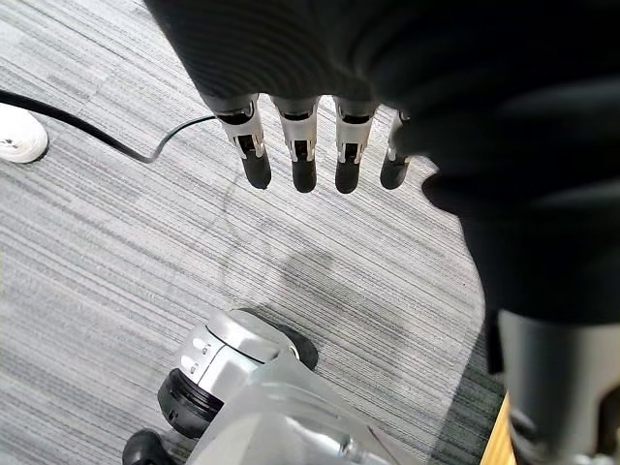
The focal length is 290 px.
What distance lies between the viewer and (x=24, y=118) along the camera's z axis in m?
0.520

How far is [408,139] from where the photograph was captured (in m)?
0.065

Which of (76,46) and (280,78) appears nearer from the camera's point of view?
(280,78)

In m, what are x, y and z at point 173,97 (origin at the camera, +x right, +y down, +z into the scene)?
(-0.293, -0.290, 0.588)

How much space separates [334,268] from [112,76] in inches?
22.74

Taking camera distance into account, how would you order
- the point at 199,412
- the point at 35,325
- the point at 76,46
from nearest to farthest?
1. the point at 199,412
2. the point at 35,325
3. the point at 76,46

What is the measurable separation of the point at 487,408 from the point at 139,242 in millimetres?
763

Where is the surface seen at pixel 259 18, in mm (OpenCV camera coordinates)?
(-13, -48, 64)

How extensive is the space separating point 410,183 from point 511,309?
2.096 ft

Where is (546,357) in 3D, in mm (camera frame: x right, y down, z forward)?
(48, 25, 63)

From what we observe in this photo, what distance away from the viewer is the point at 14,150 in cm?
50.7

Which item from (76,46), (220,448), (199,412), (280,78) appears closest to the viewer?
(280,78)

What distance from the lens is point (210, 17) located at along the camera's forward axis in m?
0.065

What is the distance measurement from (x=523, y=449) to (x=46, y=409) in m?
0.666

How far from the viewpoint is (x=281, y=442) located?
143mm

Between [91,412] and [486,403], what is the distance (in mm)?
737

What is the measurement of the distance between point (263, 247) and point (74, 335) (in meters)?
0.347

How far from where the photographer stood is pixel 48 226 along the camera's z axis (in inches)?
20.02

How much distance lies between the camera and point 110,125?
555mm

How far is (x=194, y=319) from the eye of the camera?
0.531 m

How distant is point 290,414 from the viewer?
0.162 metres

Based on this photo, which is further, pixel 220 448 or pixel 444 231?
pixel 444 231

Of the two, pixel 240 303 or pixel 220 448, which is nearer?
pixel 220 448
